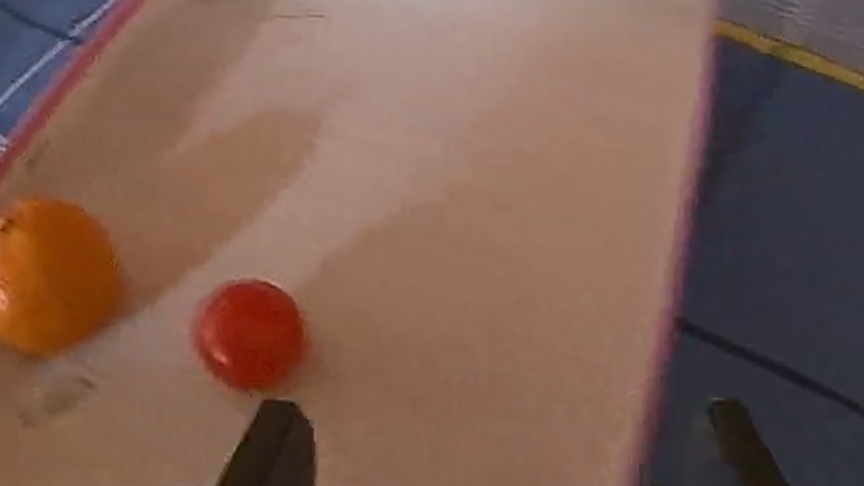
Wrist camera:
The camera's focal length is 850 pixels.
Does a push to the right in the image carry the small red tomato at column 248, row 331 toward or away from the orange at column 42, row 270?
Answer:
away from
If the photo were mistakenly rotated 180 degrees and then flipped top-to-bottom, which side of centre would the orange at column 42, row 270 be on, right or left?
Answer:
right
If a marble started at the small red tomato at column 248, row 331 and rolled straight toward the left edge of the photo, would it cross the photo's centre line?
Answer:
no
